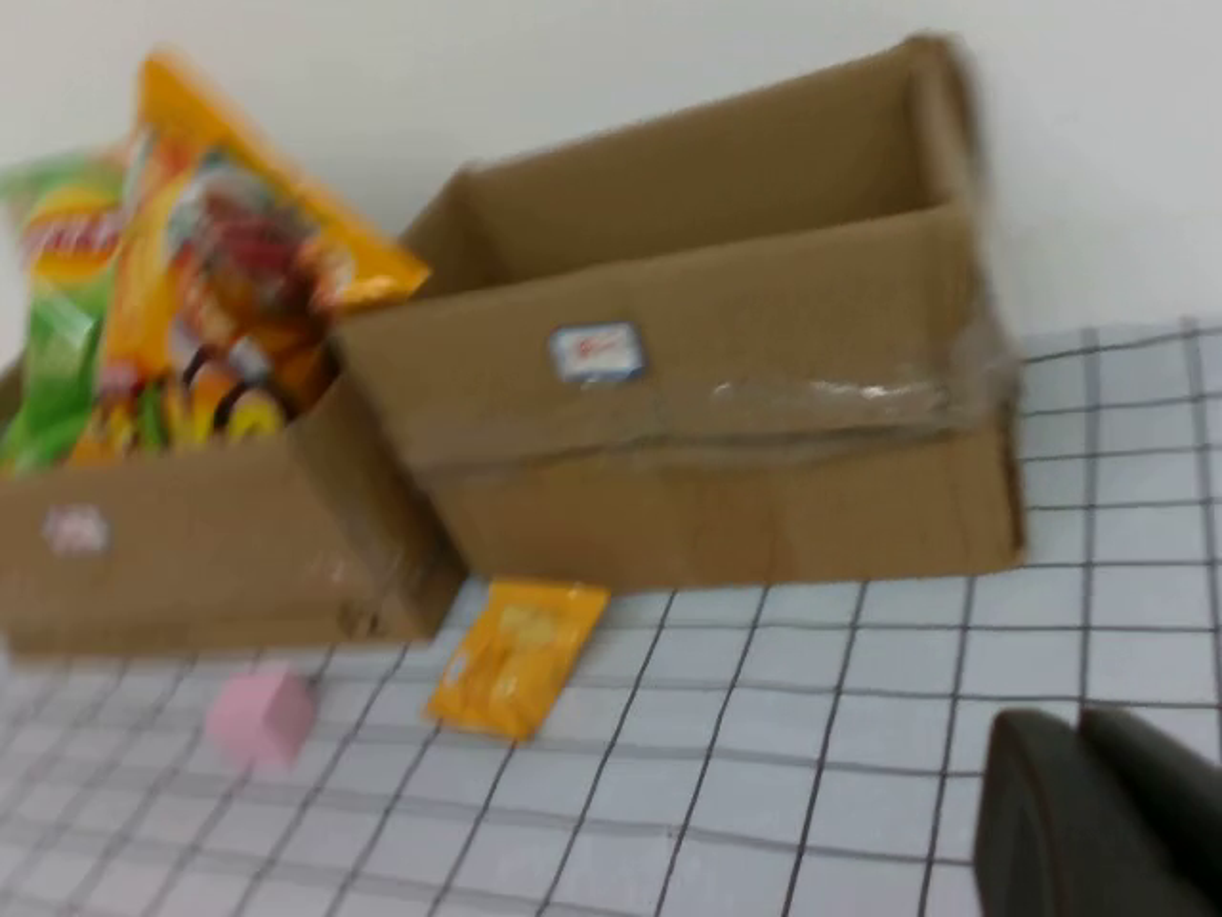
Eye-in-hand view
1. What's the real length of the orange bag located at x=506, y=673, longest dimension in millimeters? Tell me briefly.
I'd guess 80 millimeters.
